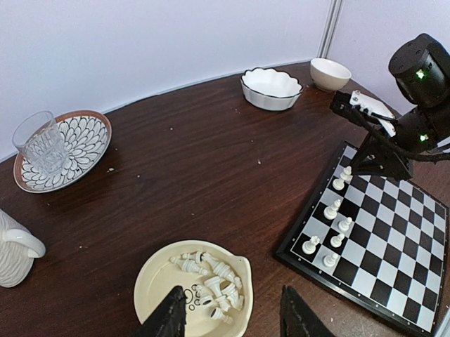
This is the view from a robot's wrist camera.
**State whether the board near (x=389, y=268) appears left or right of the gripper.**
Right.

**Give me the in-plane correction for aiming the gripper at the patterned plate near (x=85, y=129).**
29 cm to the left and 0 cm up.

**How far does the scalloped white bowl near (x=271, y=97) sit from the gripper fingertips?**
43 cm.

**Along the approach direction, how far must the gripper still advance to reach the patterned plate?**
34 cm.

**What's the distance from my viewpoint to the board?**
27 cm.

